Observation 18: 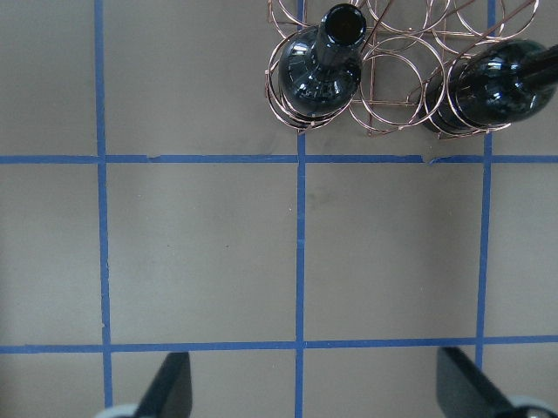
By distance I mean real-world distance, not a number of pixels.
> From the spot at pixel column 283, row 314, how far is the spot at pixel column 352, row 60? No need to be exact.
~13 in
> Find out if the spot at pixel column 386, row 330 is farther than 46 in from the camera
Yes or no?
no
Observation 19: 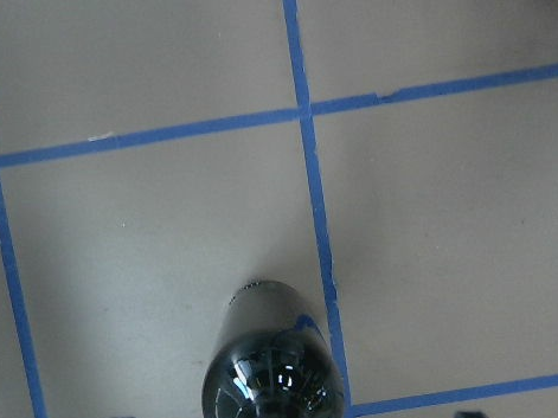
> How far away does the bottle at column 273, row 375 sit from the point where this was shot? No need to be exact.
~10 in
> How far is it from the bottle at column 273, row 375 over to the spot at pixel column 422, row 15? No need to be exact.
~11 in
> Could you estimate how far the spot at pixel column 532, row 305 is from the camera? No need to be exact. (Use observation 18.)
~21 in
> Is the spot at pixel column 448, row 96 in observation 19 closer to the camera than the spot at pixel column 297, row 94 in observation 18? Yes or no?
no
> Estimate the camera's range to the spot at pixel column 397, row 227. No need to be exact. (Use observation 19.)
~17 in
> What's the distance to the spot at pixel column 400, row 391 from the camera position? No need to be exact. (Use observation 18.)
~21 in
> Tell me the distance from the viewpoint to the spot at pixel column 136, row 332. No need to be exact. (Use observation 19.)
~17 in
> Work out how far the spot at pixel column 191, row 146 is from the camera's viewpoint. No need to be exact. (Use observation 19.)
~16 in
